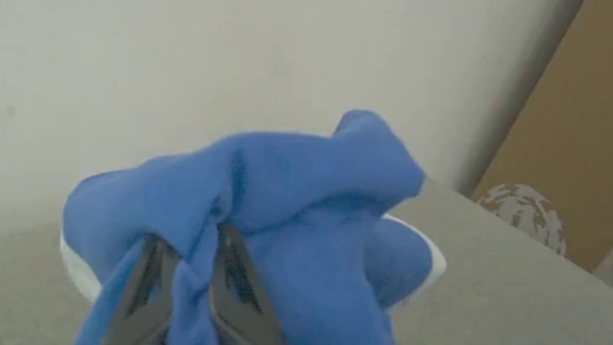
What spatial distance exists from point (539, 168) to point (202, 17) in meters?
0.69

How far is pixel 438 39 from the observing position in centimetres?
73.8

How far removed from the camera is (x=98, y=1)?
0.40m

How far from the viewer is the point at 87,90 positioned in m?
0.44

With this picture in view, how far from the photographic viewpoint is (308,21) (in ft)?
1.84

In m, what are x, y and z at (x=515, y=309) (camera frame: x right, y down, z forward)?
(0.141, 0.094, 0.370)

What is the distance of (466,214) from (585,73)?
52.2 cm

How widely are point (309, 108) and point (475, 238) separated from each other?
0.28 meters

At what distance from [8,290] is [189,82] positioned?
305 mm

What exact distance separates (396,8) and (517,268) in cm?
35.9

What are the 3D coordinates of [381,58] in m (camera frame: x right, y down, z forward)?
(0.096, -0.151, 0.684)

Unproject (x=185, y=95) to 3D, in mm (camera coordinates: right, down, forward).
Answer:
(-129, -82, 512)

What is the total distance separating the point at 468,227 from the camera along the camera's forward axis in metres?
0.46

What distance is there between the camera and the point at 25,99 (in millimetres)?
403

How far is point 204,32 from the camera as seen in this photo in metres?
0.48

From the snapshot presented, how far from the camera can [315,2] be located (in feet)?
1.81

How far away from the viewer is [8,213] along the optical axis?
44.9 centimetres
